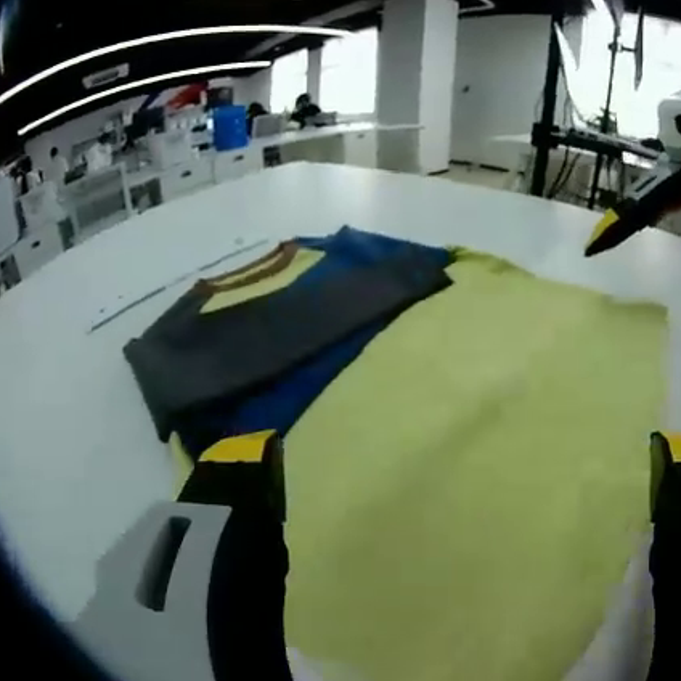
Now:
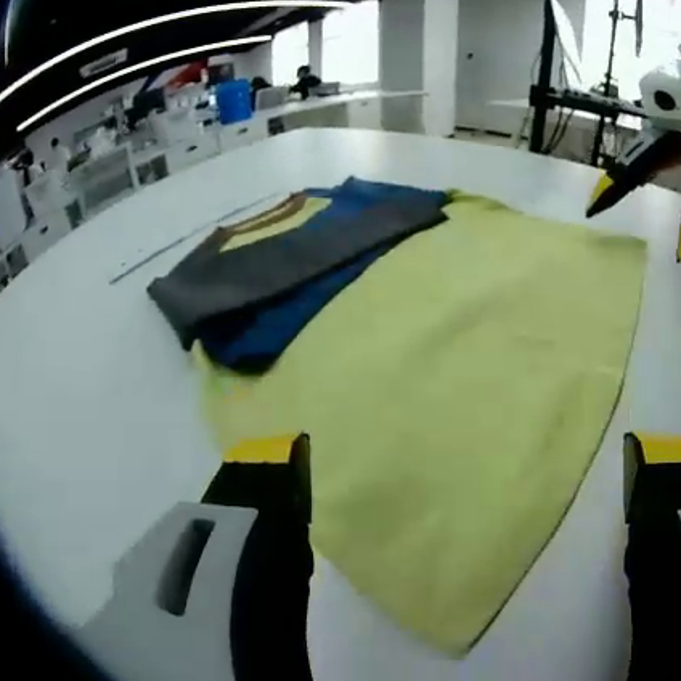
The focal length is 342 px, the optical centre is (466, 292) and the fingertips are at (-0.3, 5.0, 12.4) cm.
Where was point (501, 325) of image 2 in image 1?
[517, 422]
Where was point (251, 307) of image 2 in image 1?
[233, 396]
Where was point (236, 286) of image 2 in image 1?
[218, 365]
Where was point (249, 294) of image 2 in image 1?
[232, 378]
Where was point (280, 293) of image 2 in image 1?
[266, 379]
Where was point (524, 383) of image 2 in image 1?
[544, 490]
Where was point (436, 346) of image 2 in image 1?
[447, 454]
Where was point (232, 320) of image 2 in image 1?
[212, 412]
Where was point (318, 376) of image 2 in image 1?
[315, 494]
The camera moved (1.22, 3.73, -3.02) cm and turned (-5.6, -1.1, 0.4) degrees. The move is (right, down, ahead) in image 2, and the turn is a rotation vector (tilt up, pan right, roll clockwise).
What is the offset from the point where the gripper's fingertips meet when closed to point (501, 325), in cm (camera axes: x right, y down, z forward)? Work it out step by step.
In image 1: (517, 422)
Lens distortion: too large to triangulate
Estimated depth ~ 22.6 cm
Right of the camera = (x - centre x) * depth / focal length = (501 - 466) * 22.6 / 342 = 2.3 cm
Down from the camera = (y - centre y) * depth / focal length = (325 - 292) * 22.6 / 342 = 2.2 cm
From the fingertips = (right, down, depth) - fingertips = (2.3, 2.2, 22.6) - (-0.3, 5.0, 12.4) = (2.6, -2.8, 10.2) cm
Between the fingers? no
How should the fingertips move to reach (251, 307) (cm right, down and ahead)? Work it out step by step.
In image 1: (233, 396)
Lens distortion: too large to triangulate
Estimated depth ~ 20.9 cm
Right of the camera ~ -15.4 cm
Down from the camera ~ 1.1 cm
From the fingertips = (right, down, depth) - fingertips = (-15.4, 1.1, 20.9) - (-0.3, 5.0, 12.4) = (-15.1, -3.9, 8.5) cm
Between the fingers? no
